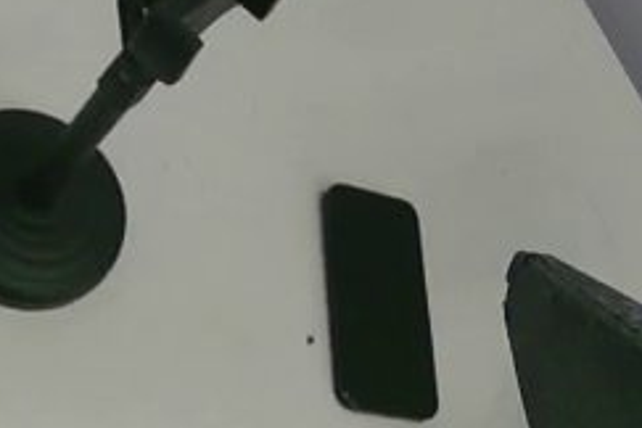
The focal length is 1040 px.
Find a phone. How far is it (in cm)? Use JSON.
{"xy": [373, 252], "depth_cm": 65.3}
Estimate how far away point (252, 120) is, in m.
0.663
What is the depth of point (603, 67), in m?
0.893
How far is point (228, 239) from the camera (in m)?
0.610
